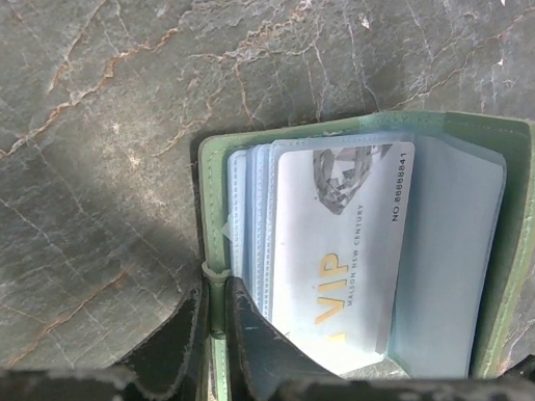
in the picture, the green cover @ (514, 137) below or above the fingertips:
above
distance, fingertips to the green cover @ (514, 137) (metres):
0.095
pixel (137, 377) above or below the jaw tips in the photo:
below
